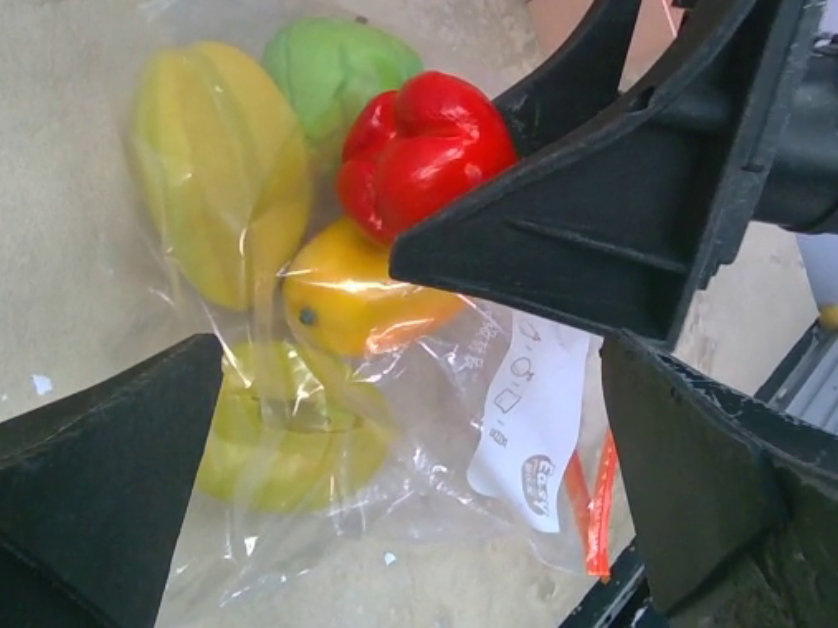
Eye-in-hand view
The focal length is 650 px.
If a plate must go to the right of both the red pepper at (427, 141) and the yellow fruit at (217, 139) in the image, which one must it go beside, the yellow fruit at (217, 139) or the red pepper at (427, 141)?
The red pepper.

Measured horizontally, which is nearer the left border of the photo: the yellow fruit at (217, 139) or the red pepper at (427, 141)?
The yellow fruit.

